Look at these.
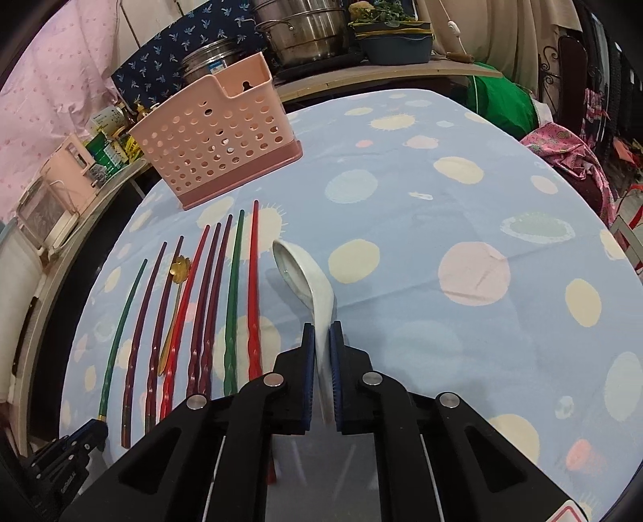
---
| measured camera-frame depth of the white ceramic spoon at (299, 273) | 15.0 cm |
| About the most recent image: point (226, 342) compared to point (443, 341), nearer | Point (443, 341) |
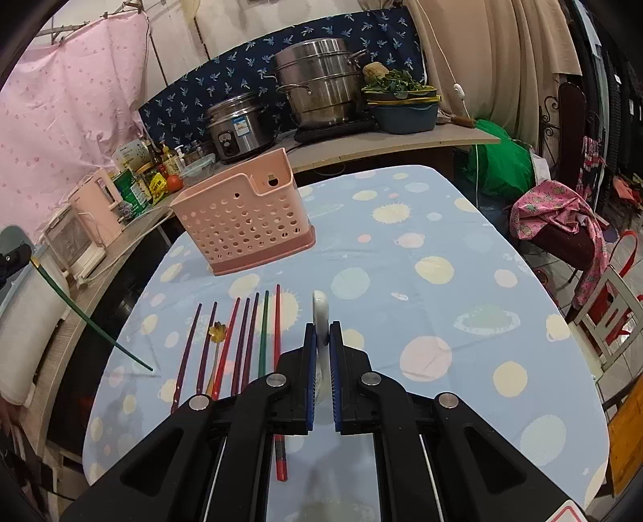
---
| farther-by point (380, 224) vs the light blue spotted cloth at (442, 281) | 11.1 cm |
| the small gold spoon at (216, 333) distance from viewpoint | 28.8 cm |
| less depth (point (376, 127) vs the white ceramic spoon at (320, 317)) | The white ceramic spoon at (320, 317) |
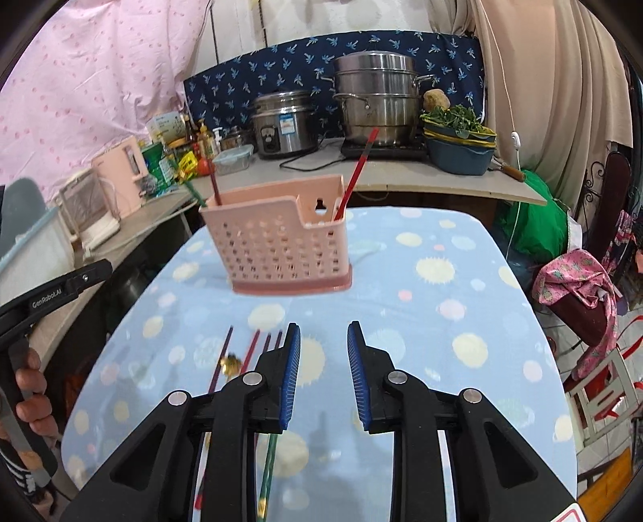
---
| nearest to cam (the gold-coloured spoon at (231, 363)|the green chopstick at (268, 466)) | The green chopstick |
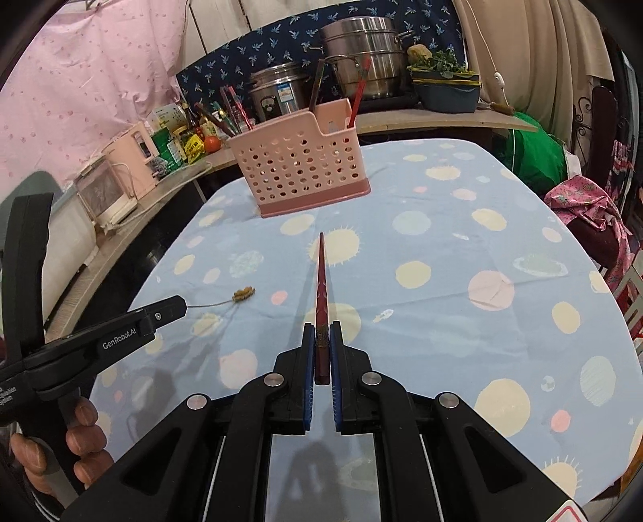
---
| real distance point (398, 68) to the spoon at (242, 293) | 86.1 cm |
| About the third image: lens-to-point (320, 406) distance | 22.3 cm |
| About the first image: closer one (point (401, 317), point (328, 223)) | Point (401, 317) |
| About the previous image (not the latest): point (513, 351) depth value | 22.2 cm |
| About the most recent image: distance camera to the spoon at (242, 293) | 27.5 cm |
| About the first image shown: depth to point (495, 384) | 9.3 cm |
